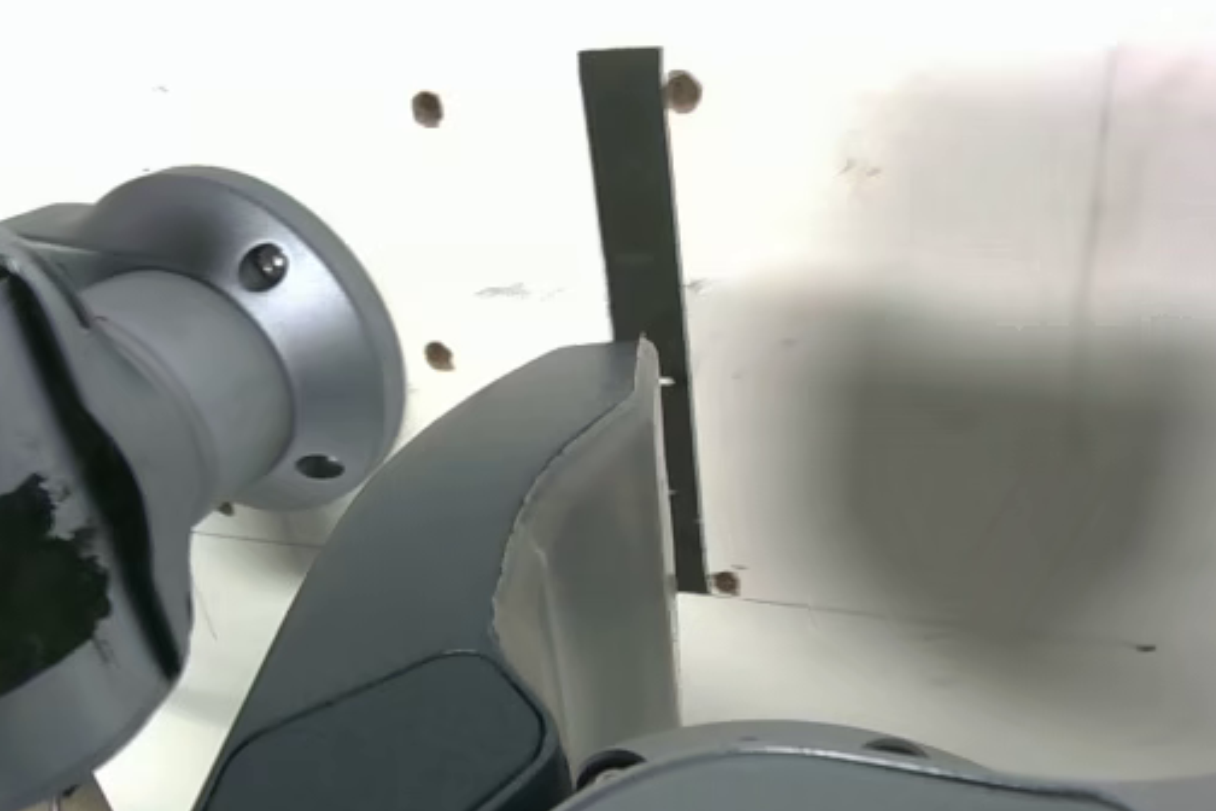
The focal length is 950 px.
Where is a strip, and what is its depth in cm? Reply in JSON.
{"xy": [633, 242], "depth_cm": 23.0}
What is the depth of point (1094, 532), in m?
0.231
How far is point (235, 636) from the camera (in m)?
0.350
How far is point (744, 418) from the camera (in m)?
0.245
